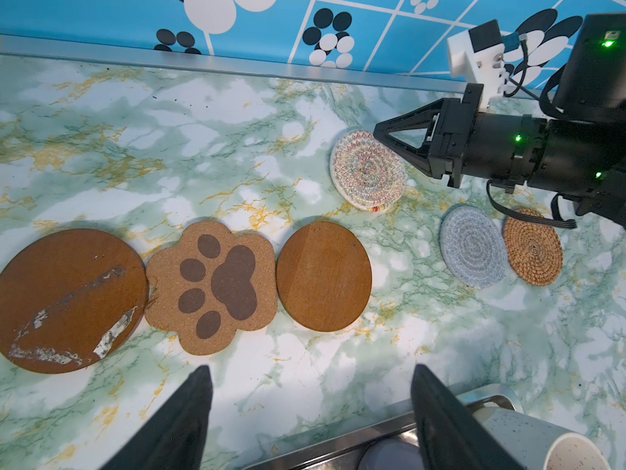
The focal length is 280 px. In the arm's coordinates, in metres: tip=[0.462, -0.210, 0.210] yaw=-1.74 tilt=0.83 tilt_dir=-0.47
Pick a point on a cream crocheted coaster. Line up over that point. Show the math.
Cream crocheted coaster: pixel (366, 174)
Going straight down, the gripper lands at: (246, 340)
Error right in the picture ~ 0.137 m
Error up in the picture ~ 0.182 m
Picture right, in the arm's axes = (cos(yaw), sin(yaw)) = (cos(-1.74), sin(-1.74)) = (-0.168, -0.986)
Picture up, in the arm's axes = (-sin(yaw), cos(yaw)) = (0.986, -0.168)
Move = error right * picture right + error up * picture up = 0.137 * (-0.168, -0.986) + 0.182 * (0.986, -0.168) = (0.156, -0.166) m
Target = tip + move = (0.462, -0.210) + (0.156, -0.166) = (0.618, -0.376) m
Distance to move = sqrt(0.156**2 + (-0.166)**2) = 0.228 m
Lined up already (within 0.02 m)? 0.228 >= 0.02, so no
